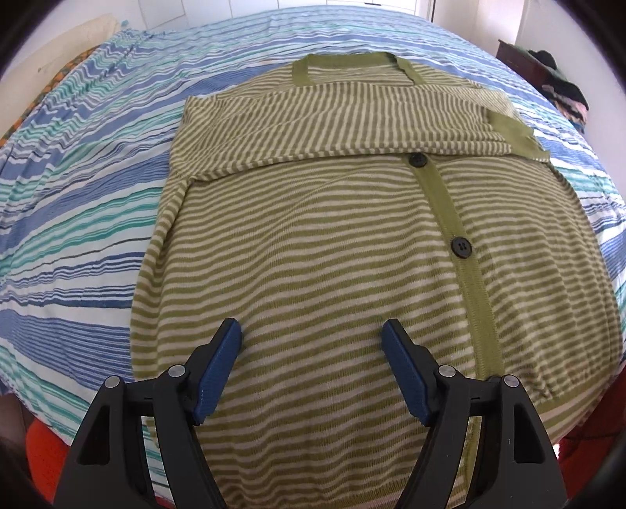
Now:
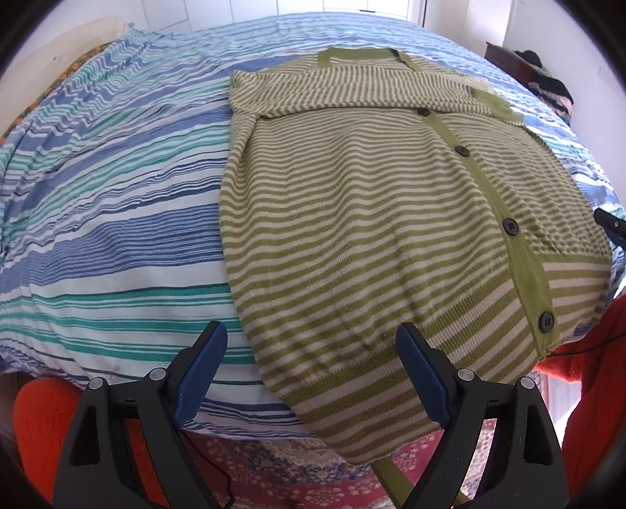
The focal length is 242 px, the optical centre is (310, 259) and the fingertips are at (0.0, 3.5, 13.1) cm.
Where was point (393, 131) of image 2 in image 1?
[361, 211]
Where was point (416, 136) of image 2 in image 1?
[396, 219]
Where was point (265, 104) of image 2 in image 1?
[206, 156]
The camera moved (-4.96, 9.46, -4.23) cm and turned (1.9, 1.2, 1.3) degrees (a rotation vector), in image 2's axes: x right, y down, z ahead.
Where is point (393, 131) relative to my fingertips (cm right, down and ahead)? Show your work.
In image 1: (361, 211)
Lens distortion: too large to triangulate
Estimated depth ≈ 19.5 cm
Right of the camera ≈ 7.8 cm
Down from the camera ≈ -12.0 cm
Offset = (right, down, depth) − fingertips = (7.8, -12.0, 19.5) − (0.0, 3.5, 13.1) = (7.8, -15.5, 6.4) cm
Would closing now pinch that exact spot? no
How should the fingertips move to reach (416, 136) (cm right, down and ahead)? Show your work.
In image 1: (396, 219)
Lens distortion: too large to triangulate
Estimated depth ≈ 19.0 cm
Right of the camera ≈ 10.0 cm
Down from the camera ≈ -11.5 cm
Offset = (right, down, depth) − fingertips = (10.0, -11.5, 19.0) − (0.0, 3.5, 13.1) = (10.0, -15.0, 5.9) cm
Would closing now pinch that exact spot? no
